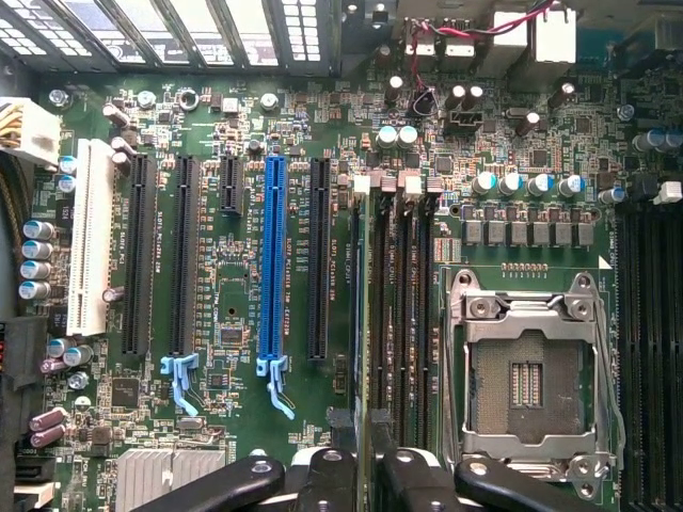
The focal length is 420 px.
How far away from the viewer does the spot at pixel <187, 91> sit? Use mm.
199mm
What distance is the spot at pixel <288, 401> from the camera at? Use mm.
191mm
If I'm looking through this camera, how far away is the spot at pixel <519, 373>? Use mm.
190mm
